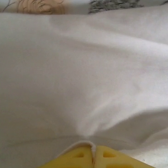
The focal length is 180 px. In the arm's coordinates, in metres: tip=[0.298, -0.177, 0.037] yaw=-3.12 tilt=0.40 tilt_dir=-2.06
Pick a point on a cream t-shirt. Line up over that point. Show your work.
Cream t-shirt: at (88, 71)
Spot straight below the gripper: (89, 144)
Gap right in the picture ≈ 0.002 m
Gap up in the picture ≈ 0.044 m
Picture right, in the arm's axes = (cos(yaw), sin(yaw)) = (cos(-3.12), sin(-3.12)) = (-1.000, -0.022)
Picture up, in the arm's axes = (-sin(yaw), cos(yaw)) = (0.022, -1.000)
Move = gap right × picture right + gap up × picture up = 0.002 × (-1.000, -0.022) + 0.044 × (0.022, -1.000) = (-0.001, -0.044) m
New position = tip + move = (0.298, -0.177) + (-0.001, -0.044) = (0.297, -0.221) m
Distance to move = √((-0.001)² + (-0.044)²) = 0.044 m
Already lined up (within 0.02 m)? 0.044 ≥ 0.02, so no
